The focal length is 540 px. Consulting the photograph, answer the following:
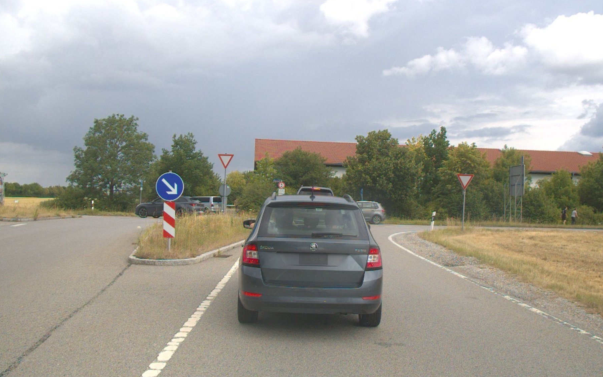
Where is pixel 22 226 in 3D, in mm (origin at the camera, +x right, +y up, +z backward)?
(-10589, -1386, -20617)

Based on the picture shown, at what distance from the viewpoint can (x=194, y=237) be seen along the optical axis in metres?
14.8

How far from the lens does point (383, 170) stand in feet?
162

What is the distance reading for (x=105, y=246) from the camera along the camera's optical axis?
14.3 meters

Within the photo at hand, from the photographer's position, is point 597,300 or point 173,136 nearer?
point 597,300

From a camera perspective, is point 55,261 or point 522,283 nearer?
point 522,283

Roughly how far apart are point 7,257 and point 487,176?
50327 mm

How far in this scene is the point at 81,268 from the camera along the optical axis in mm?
10196

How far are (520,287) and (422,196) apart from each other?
48349 mm

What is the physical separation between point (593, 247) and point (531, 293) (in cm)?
1298

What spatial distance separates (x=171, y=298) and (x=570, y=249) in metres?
15.9

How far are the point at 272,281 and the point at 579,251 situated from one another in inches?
633

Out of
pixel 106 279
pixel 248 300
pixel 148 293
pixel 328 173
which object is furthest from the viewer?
pixel 328 173

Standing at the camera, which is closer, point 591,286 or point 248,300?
point 248,300

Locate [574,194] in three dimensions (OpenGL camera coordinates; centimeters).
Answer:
(2712, -51, -5364)

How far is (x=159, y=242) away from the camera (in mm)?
13512

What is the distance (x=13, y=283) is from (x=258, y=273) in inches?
204

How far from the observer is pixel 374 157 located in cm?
5037

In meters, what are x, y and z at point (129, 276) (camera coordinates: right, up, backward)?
(-2.97, -1.45, -9.40)

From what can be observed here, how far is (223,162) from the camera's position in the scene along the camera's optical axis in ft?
89.9

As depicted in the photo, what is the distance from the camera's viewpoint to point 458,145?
173 ft

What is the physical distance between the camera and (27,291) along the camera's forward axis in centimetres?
792

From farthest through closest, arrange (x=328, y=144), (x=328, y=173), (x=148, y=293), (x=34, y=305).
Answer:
(x=328, y=144) > (x=328, y=173) > (x=148, y=293) > (x=34, y=305)
